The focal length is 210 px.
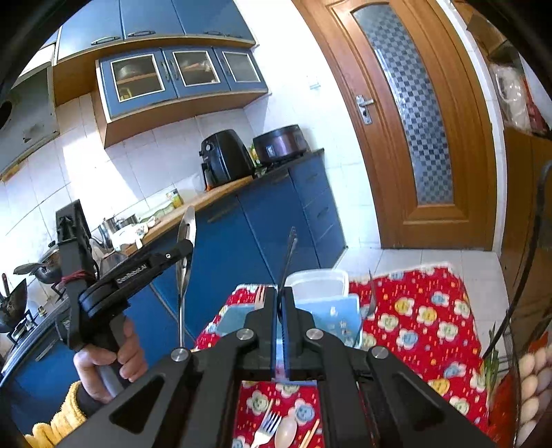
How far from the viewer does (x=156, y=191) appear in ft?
3.381

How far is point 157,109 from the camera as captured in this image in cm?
75.1

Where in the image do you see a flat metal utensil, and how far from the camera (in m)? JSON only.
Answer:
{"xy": [181, 278], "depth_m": 0.228}

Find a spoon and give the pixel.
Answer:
(286,432)

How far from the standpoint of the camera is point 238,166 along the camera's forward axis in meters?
1.035

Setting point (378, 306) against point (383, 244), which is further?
point (383, 244)

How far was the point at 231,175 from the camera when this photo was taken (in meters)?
1.004

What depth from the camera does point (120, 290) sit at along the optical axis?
13.4cm

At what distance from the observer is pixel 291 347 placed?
7.5 cm

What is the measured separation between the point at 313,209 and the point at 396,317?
99.5 cm

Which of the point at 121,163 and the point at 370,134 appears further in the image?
the point at 370,134

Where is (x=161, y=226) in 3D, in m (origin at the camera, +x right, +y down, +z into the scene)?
(-0.365, -0.042, 0.599)

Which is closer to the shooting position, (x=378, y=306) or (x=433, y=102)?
(x=378, y=306)

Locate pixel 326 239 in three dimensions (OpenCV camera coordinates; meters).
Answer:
(0.333, -0.002, 1.383)

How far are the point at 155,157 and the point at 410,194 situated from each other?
152.5 centimetres

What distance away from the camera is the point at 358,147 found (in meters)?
1.155

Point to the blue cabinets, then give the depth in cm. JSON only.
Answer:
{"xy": [262, 220], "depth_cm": 94.8}

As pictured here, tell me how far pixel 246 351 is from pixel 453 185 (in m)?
1.358

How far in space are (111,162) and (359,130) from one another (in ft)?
4.641

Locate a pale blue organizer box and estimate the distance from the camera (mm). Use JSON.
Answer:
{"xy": [331, 317], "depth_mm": 264}

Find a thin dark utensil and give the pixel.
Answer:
(287,255)

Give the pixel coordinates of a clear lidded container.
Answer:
(317, 280)

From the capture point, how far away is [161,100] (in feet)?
2.383
